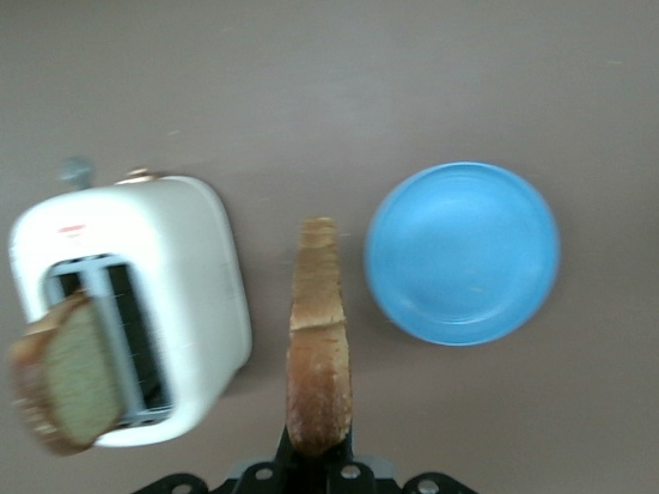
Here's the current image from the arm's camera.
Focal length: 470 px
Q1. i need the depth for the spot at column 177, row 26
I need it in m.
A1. 0.487 meters

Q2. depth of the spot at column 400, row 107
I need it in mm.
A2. 484 millimeters

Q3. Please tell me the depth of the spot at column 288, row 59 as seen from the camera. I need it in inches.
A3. 19.1 inches

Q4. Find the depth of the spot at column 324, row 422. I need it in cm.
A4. 12.4 centimeters

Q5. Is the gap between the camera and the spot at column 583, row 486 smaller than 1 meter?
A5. yes

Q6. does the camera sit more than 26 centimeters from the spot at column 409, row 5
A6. yes

